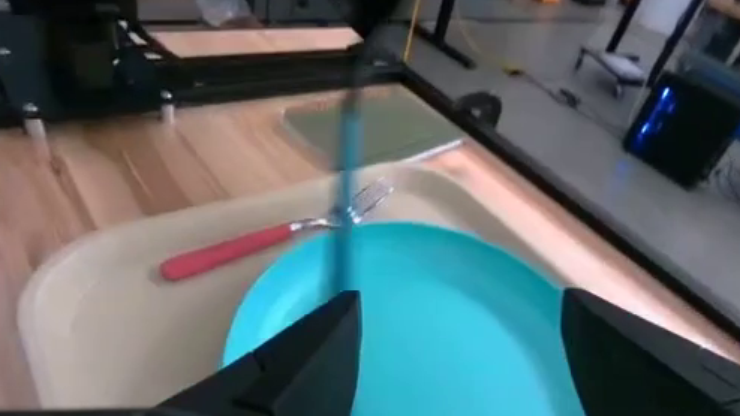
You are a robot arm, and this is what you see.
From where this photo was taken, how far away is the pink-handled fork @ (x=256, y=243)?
I'd estimate 378 mm.
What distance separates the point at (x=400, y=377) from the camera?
I'd say 309 mm.
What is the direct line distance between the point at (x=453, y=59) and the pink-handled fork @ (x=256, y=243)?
It's about 3170 mm.
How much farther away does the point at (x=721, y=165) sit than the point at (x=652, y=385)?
by 2682 mm
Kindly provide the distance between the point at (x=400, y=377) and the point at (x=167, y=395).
My estimate is 136 mm.
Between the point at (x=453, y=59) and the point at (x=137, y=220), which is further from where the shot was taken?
Looks like the point at (x=453, y=59).
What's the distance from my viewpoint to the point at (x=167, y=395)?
283 mm from the camera.
